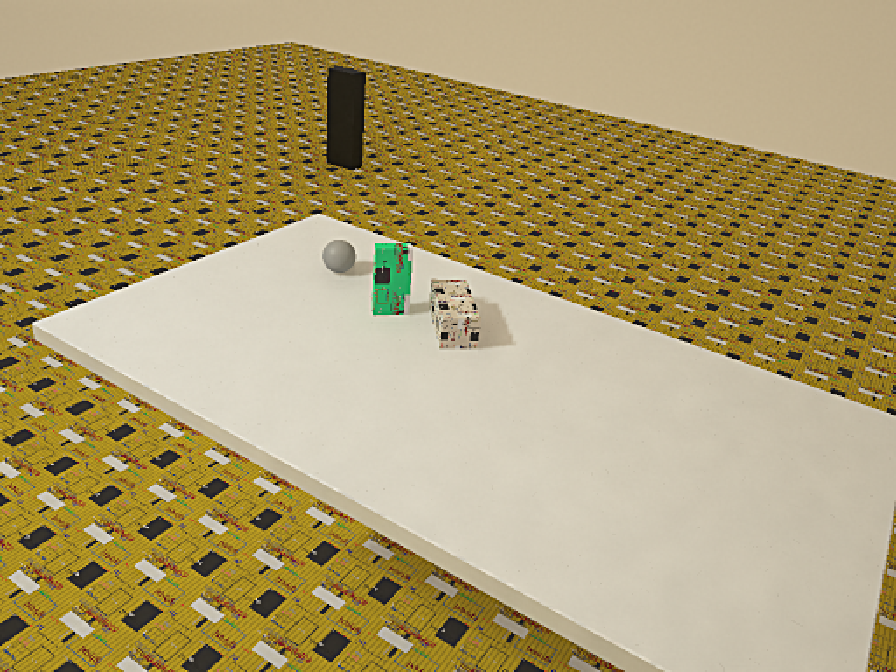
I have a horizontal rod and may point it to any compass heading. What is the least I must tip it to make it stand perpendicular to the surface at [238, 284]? roughly 90 degrees
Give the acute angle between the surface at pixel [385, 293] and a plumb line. roughly 0 degrees
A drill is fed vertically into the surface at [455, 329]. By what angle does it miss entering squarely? roughly 90 degrees
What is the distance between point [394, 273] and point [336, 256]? roughly 15.7 centimetres
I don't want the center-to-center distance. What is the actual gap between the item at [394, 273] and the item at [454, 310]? roughly 3.5 centimetres
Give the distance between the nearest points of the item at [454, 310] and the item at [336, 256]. roughly 16.1 centimetres
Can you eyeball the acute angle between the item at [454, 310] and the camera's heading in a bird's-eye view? roughly 11 degrees
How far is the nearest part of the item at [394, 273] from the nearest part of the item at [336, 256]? roughly 11.6 centimetres
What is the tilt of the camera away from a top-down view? roughly 60 degrees
